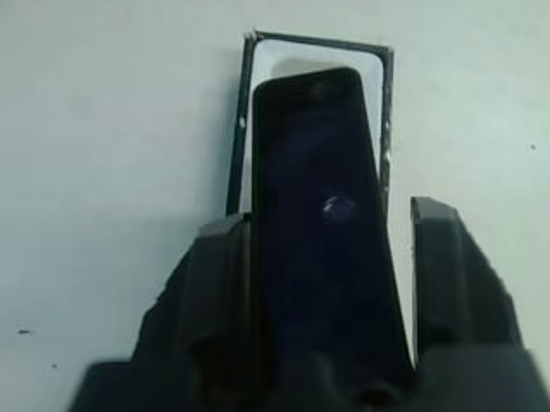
Does the camera see the surface at (212, 200) at a greater distance than the surface at (456, 302)?
yep

The surface at (230, 11) vs the surface at (545, 355): how much deeper into the scene is the first, in cm?
3.3

How far does the surface at (150, 61) lie from the point of view of this shot, in cm?
19.3

